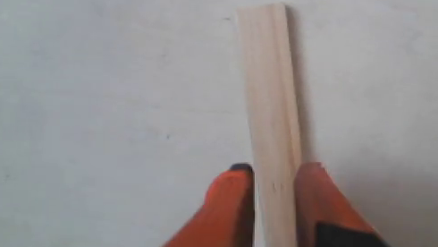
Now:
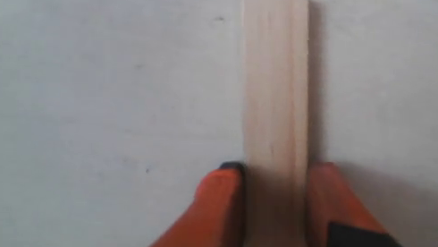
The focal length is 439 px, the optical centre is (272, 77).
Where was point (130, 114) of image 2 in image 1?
[154, 93]
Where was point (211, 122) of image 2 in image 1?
[217, 100]
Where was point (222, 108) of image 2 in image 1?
[226, 89]
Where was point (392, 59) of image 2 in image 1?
[358, 52]
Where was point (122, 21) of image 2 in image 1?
[149, 21]
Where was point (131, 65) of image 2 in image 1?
[156, 55]
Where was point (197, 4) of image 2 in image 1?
[207, 8]
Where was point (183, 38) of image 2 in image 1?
[197, 34]
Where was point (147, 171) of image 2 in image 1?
[167, 138]
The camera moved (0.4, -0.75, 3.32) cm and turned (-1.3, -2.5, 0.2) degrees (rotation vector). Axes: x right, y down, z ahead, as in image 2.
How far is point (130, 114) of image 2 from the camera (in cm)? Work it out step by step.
Match in image 1: (154, 93)
Lens distortion: small
Without the rotation = (154, 93) rotated by (1.3, 2.5, -0.2) degrees = (174, 83)
Shift in x = 174 - 130 = 44 px
Pixels from centre = 174 - 272 = -98 px
Depth = (focal length * move right - pixels from centre * move ahead) / shift = (439 * 0.4 - (-98) * 3.32) / 44 = (175.6 - (-325.36)) / 44 = 500.96 / 44 = 11.4 cm
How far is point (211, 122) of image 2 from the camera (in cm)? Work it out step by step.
Match in image 1: (217, 100)
Lens distortion: small
Without the rotation = (217, 100) rotated by (1.3, 2.5, -0.2) degrees = (236, 90)
Shift in y = 90 - 122 = -32 px
Pixels from centre = 90 - 77 = 13 px
Depth = (focal length * move down - pixels from centre * move ahead) / shift = (439 * (-0.75) - 13 * 3.32) / (-32) = (-329.25 - 43.16) / (-32) = -372.41 / (-32) = 11.6 cm
